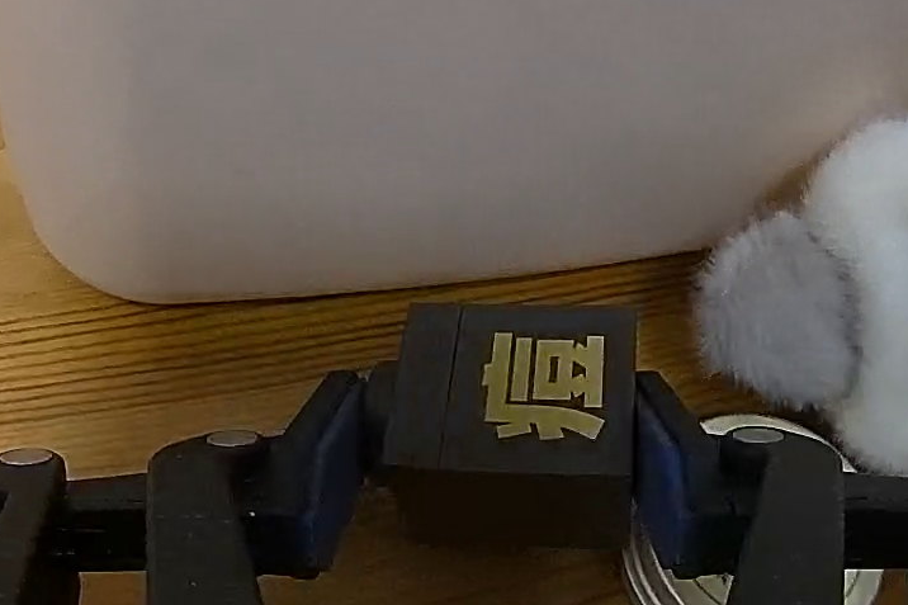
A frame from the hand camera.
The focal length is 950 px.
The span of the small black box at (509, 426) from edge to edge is 1.4 inches.
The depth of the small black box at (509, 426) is 5.2 inches.
